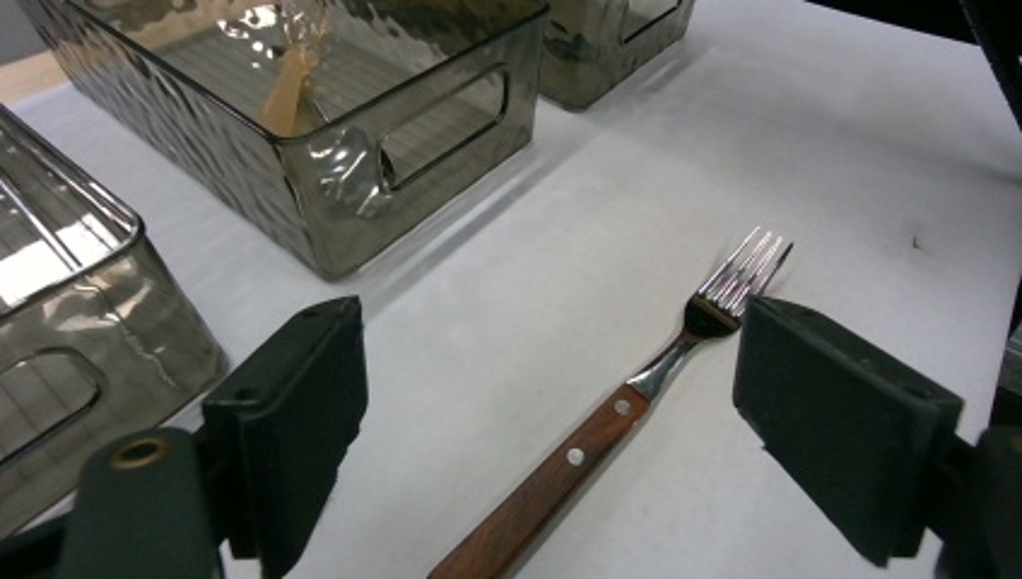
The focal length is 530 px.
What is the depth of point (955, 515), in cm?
6.2
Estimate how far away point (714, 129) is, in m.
0.32
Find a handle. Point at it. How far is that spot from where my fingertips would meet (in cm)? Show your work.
Where the fingertips would meet: pixel (555, 324), depth ≈ 11.4 cm
Handle: pixel (504, 534), depth ≈ 16.4 cm
Ahead = object depth − fingertip depth = 16.4 − 11.4 = 5.0 cm
Right of the fingertips ≈ -1.1 cm
Down from the fingertips ≈ 6.9 cm
Distance = √(ahead² + right² + down²) = √(5.0² + (-1.1)² + 6.9²) = 8.6 cm
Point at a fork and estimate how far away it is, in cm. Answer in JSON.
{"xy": [483, 558], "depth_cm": 15.9}
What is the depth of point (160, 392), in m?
0.18
